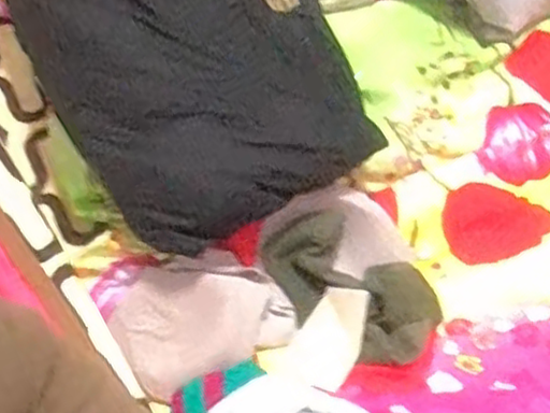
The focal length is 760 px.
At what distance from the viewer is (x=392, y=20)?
1.09 m

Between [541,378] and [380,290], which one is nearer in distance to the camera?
[541,378]

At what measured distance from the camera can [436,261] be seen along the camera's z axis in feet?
3.03

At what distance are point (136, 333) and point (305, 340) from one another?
201 millimetres

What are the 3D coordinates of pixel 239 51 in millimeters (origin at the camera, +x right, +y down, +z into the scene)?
(-46, -197, 962)

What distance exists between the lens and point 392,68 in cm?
104.7

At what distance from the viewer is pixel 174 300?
86.9cm

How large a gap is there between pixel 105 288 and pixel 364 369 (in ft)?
1.09

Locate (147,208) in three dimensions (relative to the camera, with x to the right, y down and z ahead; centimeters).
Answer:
(-14.5, 0.2, 86.5)

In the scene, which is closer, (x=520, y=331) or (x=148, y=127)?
(x=520, y=331)

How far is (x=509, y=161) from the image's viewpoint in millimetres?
1002

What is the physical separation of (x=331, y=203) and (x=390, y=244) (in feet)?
0.29

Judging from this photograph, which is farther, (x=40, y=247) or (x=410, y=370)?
(x=40, y=247)

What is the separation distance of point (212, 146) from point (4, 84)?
43.5 centimetres

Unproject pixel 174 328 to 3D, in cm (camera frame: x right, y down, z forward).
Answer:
(-11.4, 13.8, 85.9)

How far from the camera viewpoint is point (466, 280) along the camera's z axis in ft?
2.86

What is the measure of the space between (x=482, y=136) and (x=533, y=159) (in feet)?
0.24

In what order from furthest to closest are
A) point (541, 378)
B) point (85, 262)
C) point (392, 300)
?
point (85, 262), point (392, 300), point (541, 378)

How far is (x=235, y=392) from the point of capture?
74.9 cm

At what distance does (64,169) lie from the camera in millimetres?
995

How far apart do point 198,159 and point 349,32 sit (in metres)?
0.36

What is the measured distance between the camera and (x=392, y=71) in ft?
3.43

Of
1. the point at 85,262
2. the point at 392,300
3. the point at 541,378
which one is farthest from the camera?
the point at 85,262
